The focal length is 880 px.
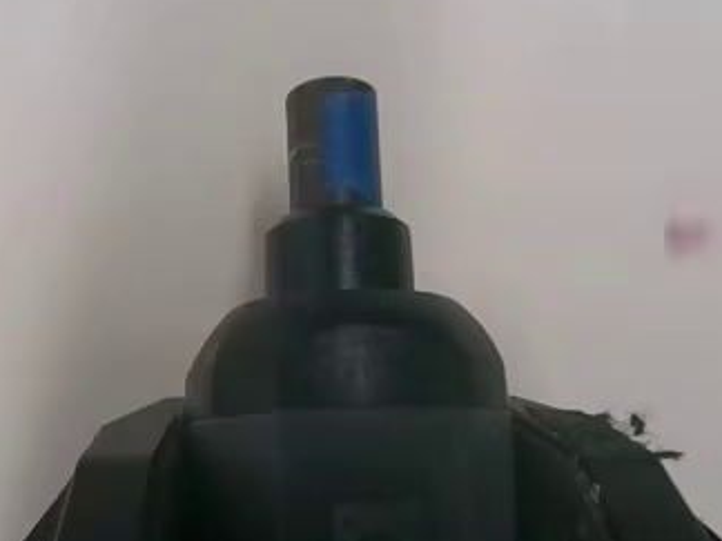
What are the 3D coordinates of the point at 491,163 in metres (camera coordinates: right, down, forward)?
(0.018, -0.015, 0.129)

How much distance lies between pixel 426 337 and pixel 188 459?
1.06 inches

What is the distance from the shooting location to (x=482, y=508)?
0.266 feet

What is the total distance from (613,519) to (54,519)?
46 mm

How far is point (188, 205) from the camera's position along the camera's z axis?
0.13 meters

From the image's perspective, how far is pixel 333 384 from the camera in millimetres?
82

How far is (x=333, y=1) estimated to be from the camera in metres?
0.14

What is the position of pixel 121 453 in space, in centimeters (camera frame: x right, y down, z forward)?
(-2.3, 1.7, 8.1)

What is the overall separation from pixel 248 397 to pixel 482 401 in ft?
0.07

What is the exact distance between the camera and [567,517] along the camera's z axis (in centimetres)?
7.6

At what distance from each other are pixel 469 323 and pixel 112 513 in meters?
0.04

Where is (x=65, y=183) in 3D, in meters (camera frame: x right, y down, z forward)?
(-0.045, -0.013, 0.131)

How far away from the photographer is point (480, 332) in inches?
3.70

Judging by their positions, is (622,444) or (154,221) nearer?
(622,444)

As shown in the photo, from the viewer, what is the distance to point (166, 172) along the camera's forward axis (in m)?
0.13

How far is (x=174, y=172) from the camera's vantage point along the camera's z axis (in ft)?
0.43

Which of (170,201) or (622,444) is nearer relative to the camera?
(622,444)

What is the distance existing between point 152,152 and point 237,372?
0.06 meters

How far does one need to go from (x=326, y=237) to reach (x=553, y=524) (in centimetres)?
3.6

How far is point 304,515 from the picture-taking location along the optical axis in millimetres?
78
